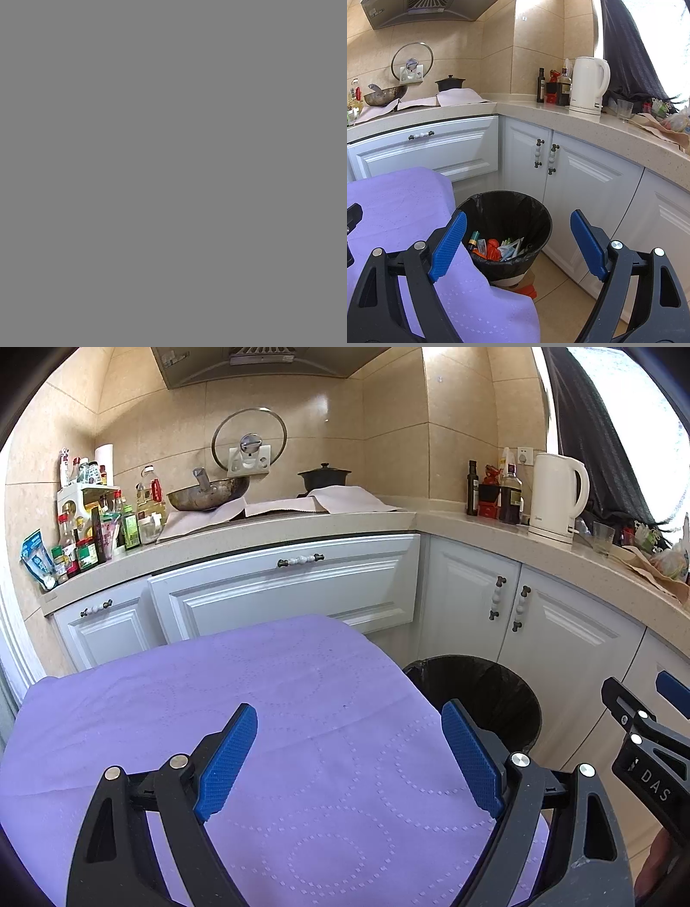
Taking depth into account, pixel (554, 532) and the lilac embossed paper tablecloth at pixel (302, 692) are 74.6 cm apart.
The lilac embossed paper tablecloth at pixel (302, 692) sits 32.7 cm from the camera.
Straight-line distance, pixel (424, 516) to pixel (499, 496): 41.2 cm.
